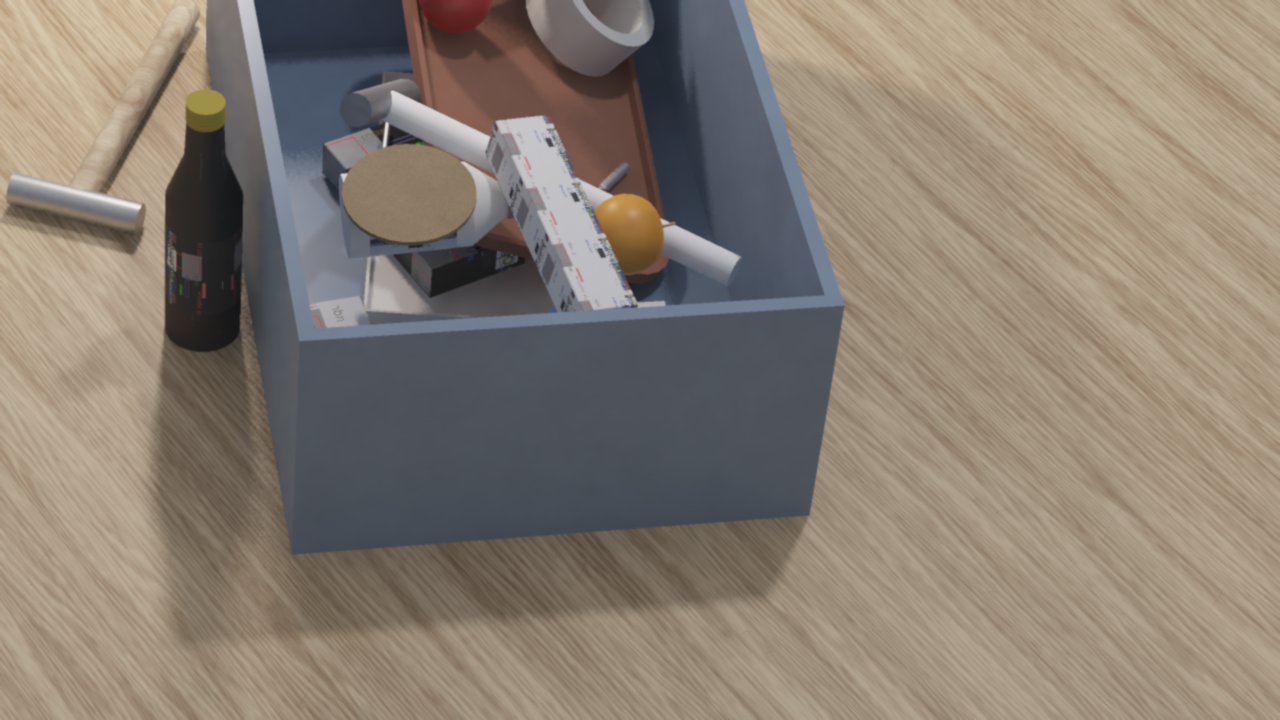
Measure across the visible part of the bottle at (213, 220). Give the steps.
True span ~ 5.9 cm
Edges: (165, 219), (242, 221)
Span in pixels = sqrt((242 - 165)**2 + (221 - 219)**2) = 77 px
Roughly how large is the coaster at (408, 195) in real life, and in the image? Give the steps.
True span ~ 10.3 cm
Edges: (342, 195), (476, 195)
Span in pixels = 476 - 342 = 134 px
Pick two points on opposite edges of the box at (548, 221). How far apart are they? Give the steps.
True span ~ 5.7 cm
Edges: (522, 234), (589, 203)
Span in pixels = sqrt((589 - 522)**2 + (234 - 203)**2) = 74 px
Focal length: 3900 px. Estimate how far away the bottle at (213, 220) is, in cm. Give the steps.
Distance = focal length * true span / span in pixels = 3900 * 5.9 / 77 = 298.8 cm
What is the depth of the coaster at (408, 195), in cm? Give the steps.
Distance = focal length * true span / span in pixels = 3900 * 10.3 / 134 = 299.8 cm
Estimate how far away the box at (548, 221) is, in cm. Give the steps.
Distance = focal length * true span / span in pixels = 3900 * 5.7 / 74 = 300.4 cm
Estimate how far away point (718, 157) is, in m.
3.174
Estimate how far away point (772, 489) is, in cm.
296.9
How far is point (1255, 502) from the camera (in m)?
3.050
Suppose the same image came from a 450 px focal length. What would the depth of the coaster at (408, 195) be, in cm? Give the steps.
Distance = focal length * true span / span in pixels = 450 * 10.3 / 134 = 34.6 cm
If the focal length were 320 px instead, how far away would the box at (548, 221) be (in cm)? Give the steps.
Distance = focal length * true span / span in pixels = 320 * 5.7 / 74 = 24.6 cm
